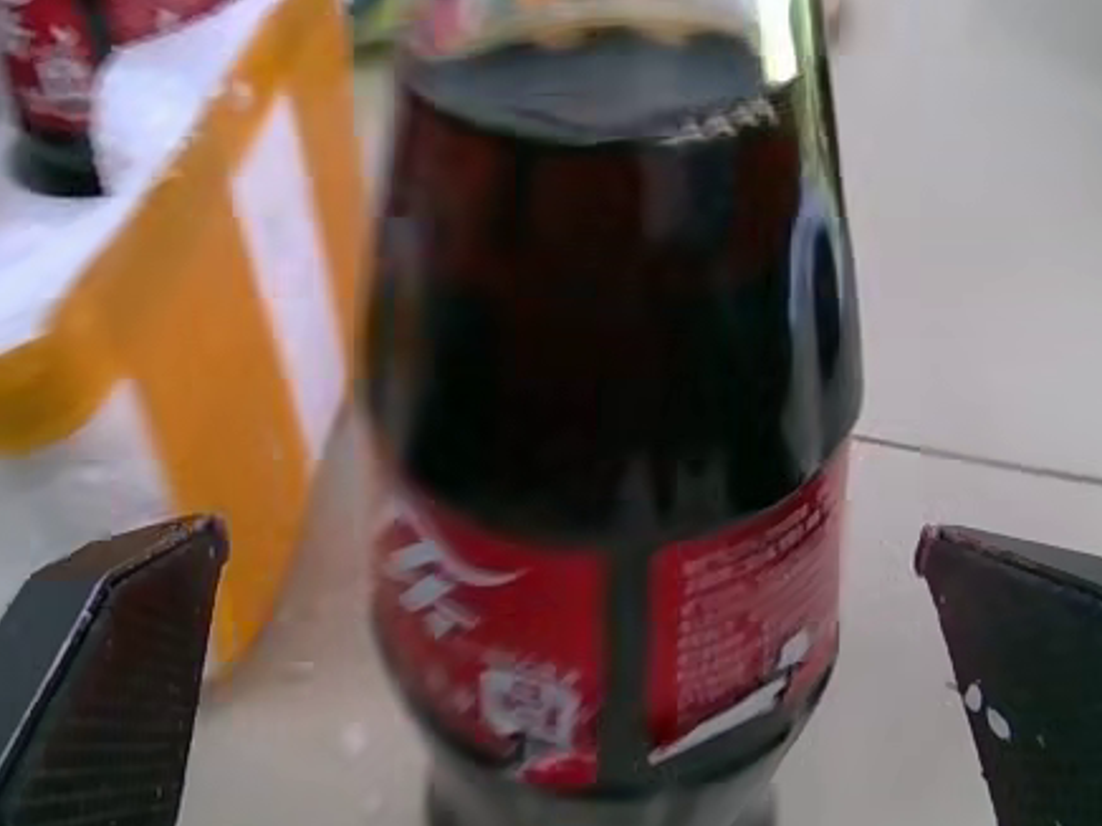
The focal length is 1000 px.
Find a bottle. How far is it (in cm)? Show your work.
Location: (633, 556)
Edges: (372, 442), (845, 442)
Size in the image = 845 - 372 = 473 px
True size ≈ 4.7 cm
Depth = focal length · true size / size in the image = 1000 · 4.7 / 473 = 9.9 cm
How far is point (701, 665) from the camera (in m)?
0.10
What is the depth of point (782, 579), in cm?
10.1
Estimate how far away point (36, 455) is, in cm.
13.4
